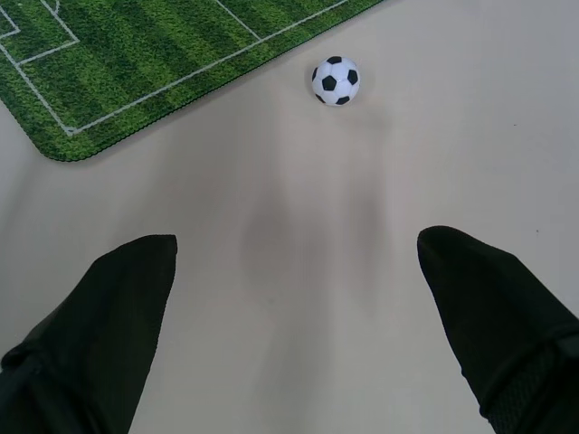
Input: Of the surface at column 253, row 330 and the surface at column 208, row 133, which is a longer way from the camera?
A. the surface at column 208, row 133 B. the surface at column 253, row 330
Output: A
Input: Estimate the camera's range to the surface at column 358, row 182.
A. 4.4 in B. 6.5 in C. 9.6 in D. 14.2 in
Output: B
Input: Is the surface at column 411, row 194 less than 10 in from the camera?
A. No B. Yes
Output: B
Input: how far away is the surface at column 356, row 212 from the camera in this shot
A. 11.3 in B. 6.2 in
Output: B
Input: Not the pixel distance, the real one: how far is the surface at column 208, row 133 from the surface at column 411, row 194?
A. 2.0 in B. 1.0 in C. 3.9 in
Output: C
Input: Range to the surface at column 223, row 137?
A. 3.2 in B. 6.6 in C. 1.5 in
Output: B
